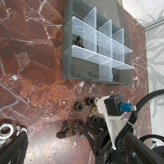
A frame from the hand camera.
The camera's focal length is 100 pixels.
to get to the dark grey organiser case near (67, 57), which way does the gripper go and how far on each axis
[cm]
Left: 2.2 centimeters, then up: 3.6 centimeters, then forward: 16.9 centimeters
